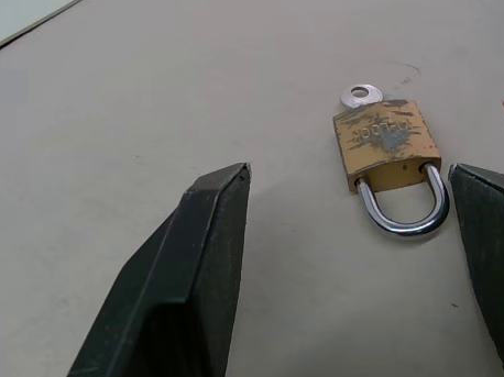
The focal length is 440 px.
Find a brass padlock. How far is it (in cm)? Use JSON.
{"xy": [385, 140], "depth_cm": 11.1}
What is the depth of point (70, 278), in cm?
10.7
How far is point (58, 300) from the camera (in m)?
0.10
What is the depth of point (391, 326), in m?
0.09
